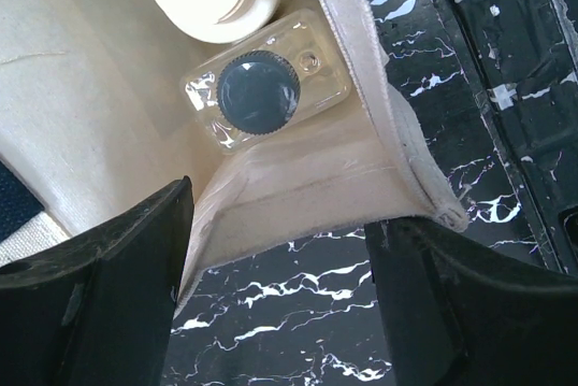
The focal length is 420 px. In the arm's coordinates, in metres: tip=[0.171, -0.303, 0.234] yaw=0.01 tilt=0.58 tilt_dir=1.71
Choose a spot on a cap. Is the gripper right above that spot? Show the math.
Cap: pixel (259, 87)
Going straight down, the gripper lands at: (276, 193)
Gap right in the image ~ -0.011 m
Gap up in the image ~ 0.031 m
Image right, in the arm's axes = (cos(yaw), sin(yaw)) = (cos(0.01), sin(0.01)) = (1.000, 0.010)
Image up, in the arm's axes = (-sin(yaw), cos(yaw)) = (-0.010, 1.000)
Move = gap right * image right + gap up * image up = -0.011 * (1.000, 0.010) + 0.031 * (-0.010, 1.000) = (-0.011, 0.031) m
Target = tip + move = (0.171, -0.303) + (-0.011, 0.031) = (0.160, -0.272) m
Length of the move = sqrt((-0.011)**2 + 0.031**2) = 0.033 m
Lined up (within 0.02 m)? 0.033 >= 0.02, so no
